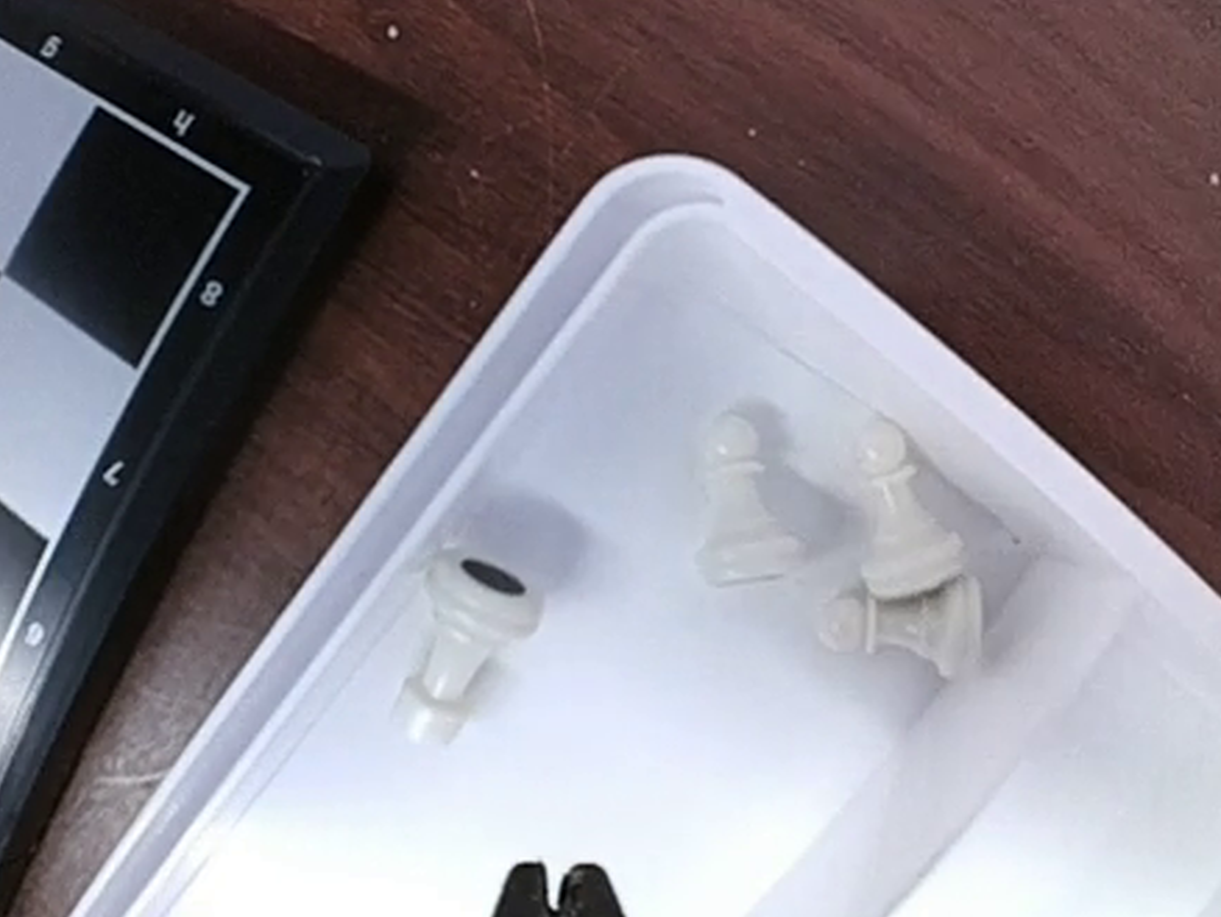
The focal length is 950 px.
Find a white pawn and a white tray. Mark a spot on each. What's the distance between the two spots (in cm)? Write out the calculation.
White pawn: at (745, 547), depth ≈ 14.1 cm
White tray: at (1113, 854), depth ≈ 13.4 cm
Gap across the image ≈ 9.2 cm
Depth gap = 14.1 − 13.4 = 0.7 cm
Total distance = √(gap across the image² + depth gap²) = √(9.2² + 0.7²) = 9.2 cm
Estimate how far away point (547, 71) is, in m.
0.149
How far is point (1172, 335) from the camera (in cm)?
14.0
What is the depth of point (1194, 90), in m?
0.141
